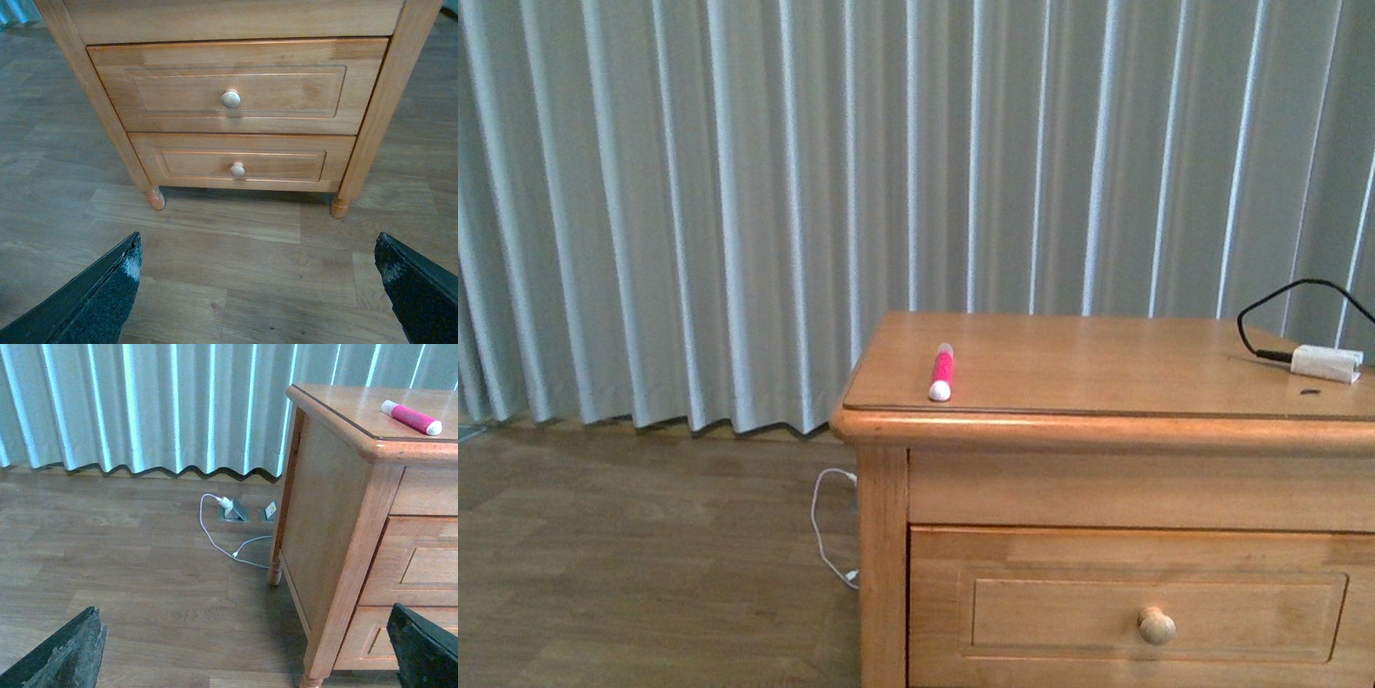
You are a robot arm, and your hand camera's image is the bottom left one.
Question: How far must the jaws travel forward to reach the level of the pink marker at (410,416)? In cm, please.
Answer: Around 36.1 centimeters forward.

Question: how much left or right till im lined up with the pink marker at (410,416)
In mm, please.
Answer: 235 millimeters right, approximately.

